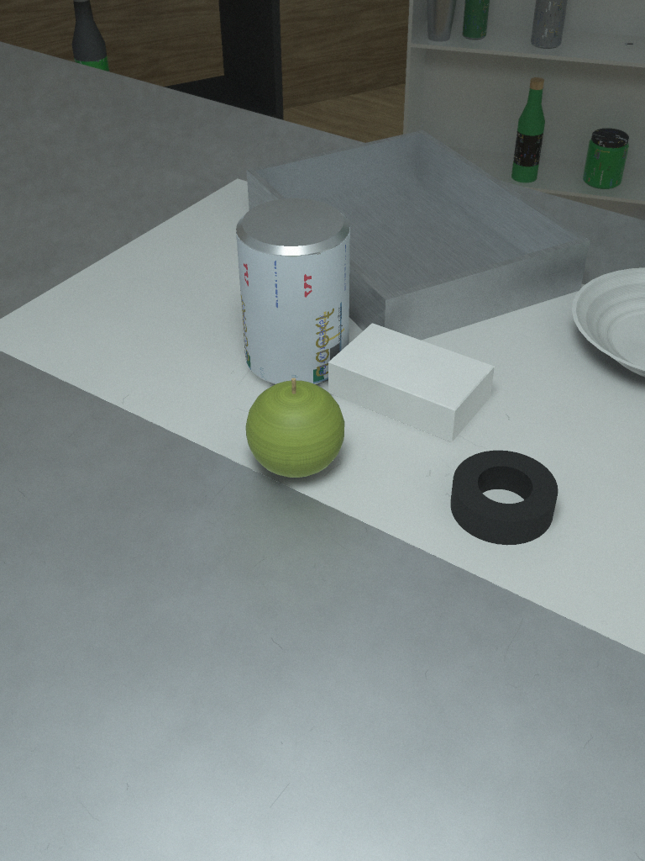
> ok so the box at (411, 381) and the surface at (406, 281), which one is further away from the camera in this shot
the surface at (406, 281)
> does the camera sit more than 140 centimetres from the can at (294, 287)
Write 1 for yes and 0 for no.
0
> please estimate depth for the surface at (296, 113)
roughly 337.8 centimetres
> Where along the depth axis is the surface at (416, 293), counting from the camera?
roughly 67.1 centimetres
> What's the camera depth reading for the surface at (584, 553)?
roughly 53.7 centimetres
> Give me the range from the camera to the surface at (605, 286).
roughly 71.8 centimetres
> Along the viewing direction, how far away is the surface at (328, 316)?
roughly 62.5 centimetres
